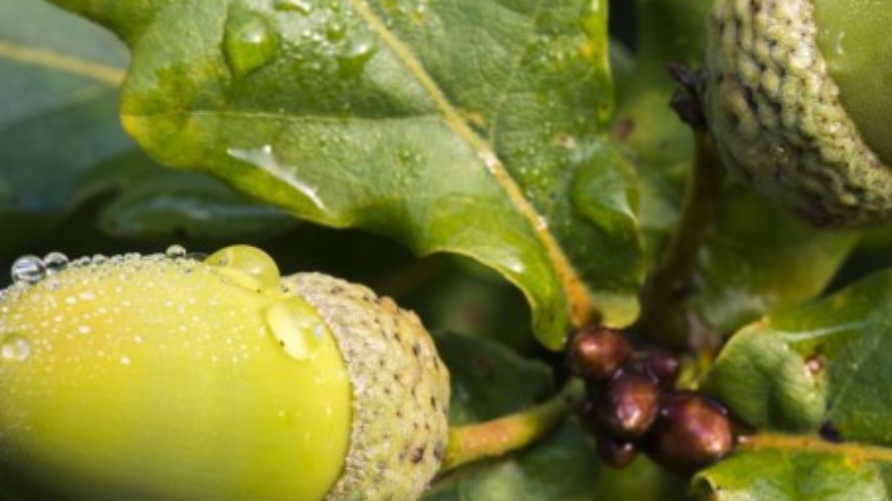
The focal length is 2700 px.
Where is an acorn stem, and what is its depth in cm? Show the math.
Position in the image: (683, 249)
Edge pixels: (658, 342), (713, 141)
Size in pixels = √((713 - 658)² + (342 - 141)²) = 208 px
True size ≈ 1.1 cm
Depth = focal length · true size / size in pixels = 2700 · 1.1 / 208 = 14.3 cm
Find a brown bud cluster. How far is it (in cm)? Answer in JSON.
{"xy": [644, 405], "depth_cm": 13.3}
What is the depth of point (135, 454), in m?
0.110
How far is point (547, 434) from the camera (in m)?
0.136
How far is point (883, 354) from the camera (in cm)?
13.2
